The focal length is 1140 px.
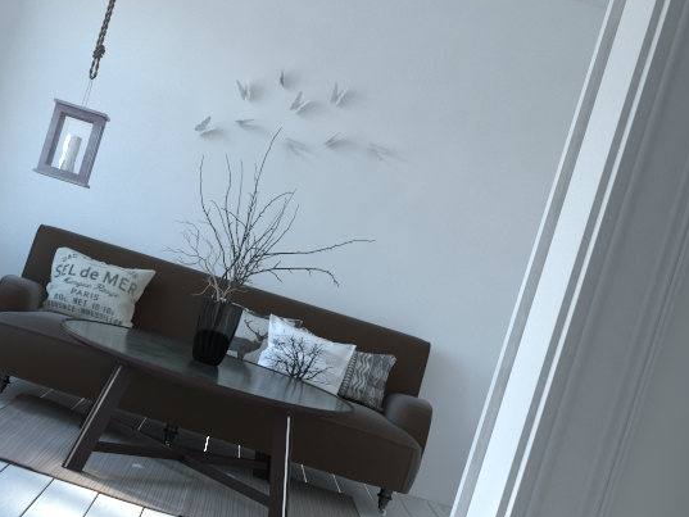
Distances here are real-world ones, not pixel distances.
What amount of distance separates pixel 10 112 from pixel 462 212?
8.18ft

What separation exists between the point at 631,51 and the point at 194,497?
2.87m

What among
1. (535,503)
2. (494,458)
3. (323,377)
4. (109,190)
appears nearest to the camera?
(535,503)

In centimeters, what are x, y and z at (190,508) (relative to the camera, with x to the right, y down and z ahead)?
(-59, 96, 430)

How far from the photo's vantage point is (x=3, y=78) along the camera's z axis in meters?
6.00

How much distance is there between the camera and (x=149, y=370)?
4218 millimetres

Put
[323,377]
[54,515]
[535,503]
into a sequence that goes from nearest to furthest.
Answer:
[535,503]
[54,515]
[323,377]

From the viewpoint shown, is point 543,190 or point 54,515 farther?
point 543,190

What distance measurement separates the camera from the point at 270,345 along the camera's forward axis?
18.3 feet

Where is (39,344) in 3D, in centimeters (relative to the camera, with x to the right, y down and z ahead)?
(-139, 39, 507)

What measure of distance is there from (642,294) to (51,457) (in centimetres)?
289

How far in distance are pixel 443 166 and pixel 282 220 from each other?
91 cm

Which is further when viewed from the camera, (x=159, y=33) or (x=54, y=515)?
(x=159, y=33)

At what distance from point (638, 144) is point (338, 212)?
13.2 feet

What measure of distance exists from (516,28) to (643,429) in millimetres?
4318

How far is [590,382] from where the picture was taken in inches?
84.9

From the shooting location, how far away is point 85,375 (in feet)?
16.6

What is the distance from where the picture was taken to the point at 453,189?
6208mm

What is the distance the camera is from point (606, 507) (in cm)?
216

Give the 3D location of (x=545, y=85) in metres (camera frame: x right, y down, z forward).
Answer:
(1.07, -0.93, 6.25)

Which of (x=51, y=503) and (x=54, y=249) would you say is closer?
(x=51, y=503)

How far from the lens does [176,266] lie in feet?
19.3

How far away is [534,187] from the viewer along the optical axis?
625 cm
